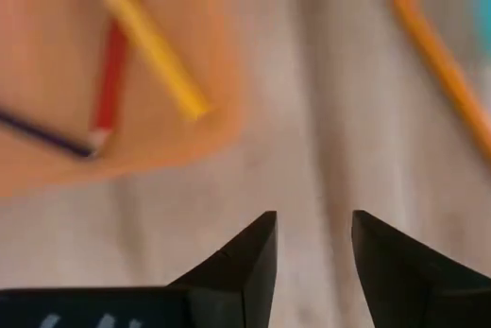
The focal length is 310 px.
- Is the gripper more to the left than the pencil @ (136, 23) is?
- no
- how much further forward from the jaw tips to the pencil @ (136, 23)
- 5.4 cm
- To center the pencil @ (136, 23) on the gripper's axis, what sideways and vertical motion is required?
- left 8.0 cm, then up 7.0 cm
